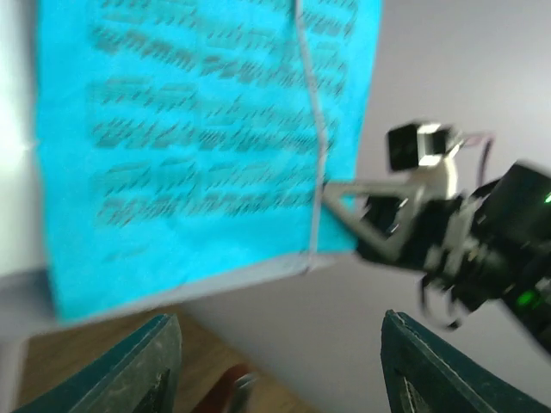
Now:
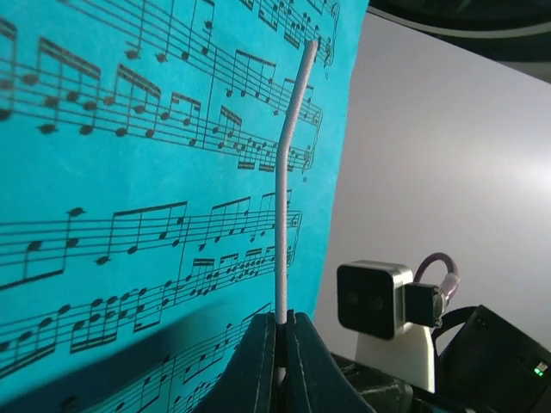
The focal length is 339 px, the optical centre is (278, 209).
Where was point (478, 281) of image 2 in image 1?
out of view
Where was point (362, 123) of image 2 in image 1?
[450, 59]
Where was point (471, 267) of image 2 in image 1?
out of view
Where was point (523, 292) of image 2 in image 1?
out of view
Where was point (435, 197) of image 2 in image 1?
[532, 124]
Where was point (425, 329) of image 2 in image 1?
[449, 155]
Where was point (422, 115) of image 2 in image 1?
[517, 42]
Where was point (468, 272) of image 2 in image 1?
out of view
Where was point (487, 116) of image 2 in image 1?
out of view
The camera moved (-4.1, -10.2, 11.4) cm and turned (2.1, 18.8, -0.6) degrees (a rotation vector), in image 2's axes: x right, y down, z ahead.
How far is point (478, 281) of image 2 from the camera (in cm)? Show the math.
In image 1: out of view, so can't triangulate
Estimated depth ≈ 60.0 cm
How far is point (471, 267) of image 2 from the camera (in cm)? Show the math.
In image 1: out of view, so can't triangulate
Estimated depth ≈ 59.8 cm
